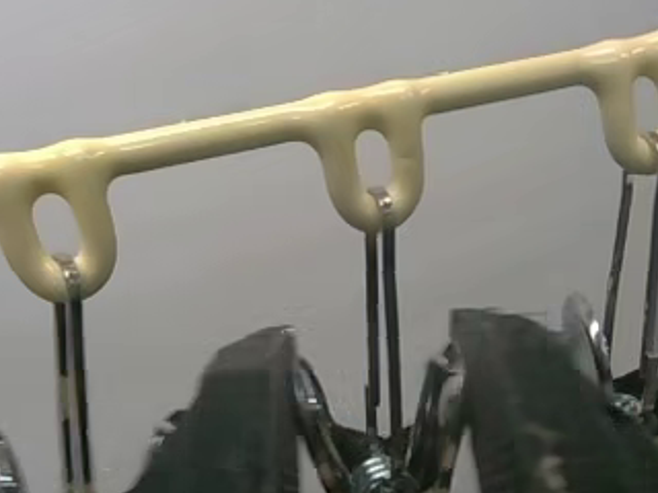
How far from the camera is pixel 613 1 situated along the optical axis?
2.780 feet

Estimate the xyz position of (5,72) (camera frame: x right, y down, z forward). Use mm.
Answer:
(-272, -147, 693)

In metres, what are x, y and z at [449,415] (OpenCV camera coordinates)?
(0.016, 0.022, 0.105)

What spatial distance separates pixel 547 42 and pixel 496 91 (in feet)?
2.411

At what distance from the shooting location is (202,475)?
0.241ft

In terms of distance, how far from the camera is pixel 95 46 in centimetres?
70.9

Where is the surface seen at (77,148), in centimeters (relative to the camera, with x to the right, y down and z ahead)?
(-4.0, -1.5, 13.0)

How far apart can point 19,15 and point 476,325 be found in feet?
2.234

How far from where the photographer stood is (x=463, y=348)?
93 mm

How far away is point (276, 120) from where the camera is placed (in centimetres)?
14.0

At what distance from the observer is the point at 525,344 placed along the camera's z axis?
0.090 m

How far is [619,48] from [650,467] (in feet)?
0.349

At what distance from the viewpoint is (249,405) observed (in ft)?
0.277

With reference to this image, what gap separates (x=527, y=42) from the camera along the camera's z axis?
0.830 metres

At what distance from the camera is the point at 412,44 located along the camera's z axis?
0.794m
